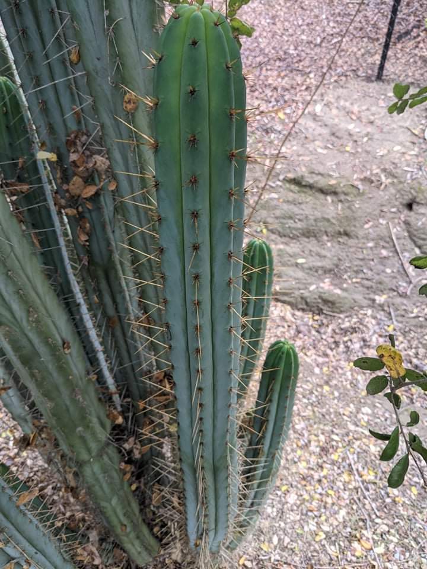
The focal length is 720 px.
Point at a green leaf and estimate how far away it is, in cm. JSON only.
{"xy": [398, 472], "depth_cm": 83.0}
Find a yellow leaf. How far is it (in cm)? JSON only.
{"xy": [391, 360], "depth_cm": 82.6}
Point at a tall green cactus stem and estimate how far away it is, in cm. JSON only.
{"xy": [267, 432], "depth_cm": 130.4}
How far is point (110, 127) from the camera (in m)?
1.002
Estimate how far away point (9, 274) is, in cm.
92.7
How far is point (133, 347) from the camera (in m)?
1.229
